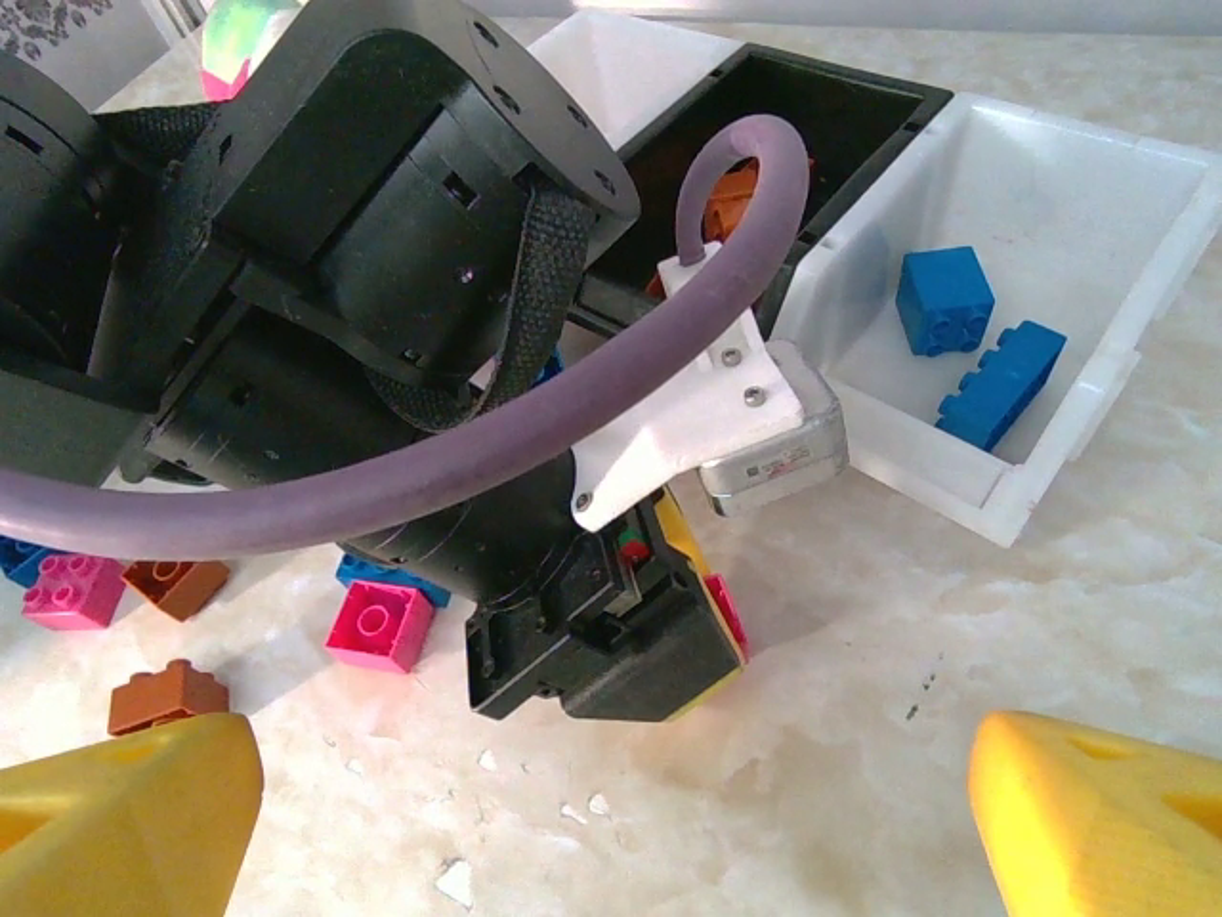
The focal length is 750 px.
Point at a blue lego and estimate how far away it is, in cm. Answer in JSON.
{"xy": [978, 415], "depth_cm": 30.4}
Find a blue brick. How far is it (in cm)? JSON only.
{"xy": [20, 558], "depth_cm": 37.1}
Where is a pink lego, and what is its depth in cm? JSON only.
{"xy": [79, 591], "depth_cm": 34.8}
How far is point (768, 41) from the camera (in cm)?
55.9
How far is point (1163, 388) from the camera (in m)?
0.34
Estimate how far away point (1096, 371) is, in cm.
25.7
